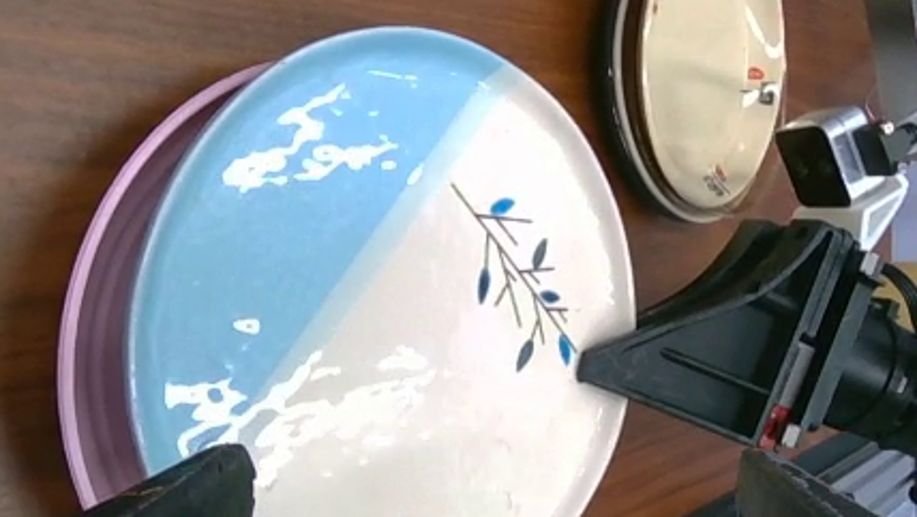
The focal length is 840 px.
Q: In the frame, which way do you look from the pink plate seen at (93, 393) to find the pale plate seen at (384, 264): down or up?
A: up
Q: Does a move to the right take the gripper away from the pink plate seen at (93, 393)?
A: Yes.
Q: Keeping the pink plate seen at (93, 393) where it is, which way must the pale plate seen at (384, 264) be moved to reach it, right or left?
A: left
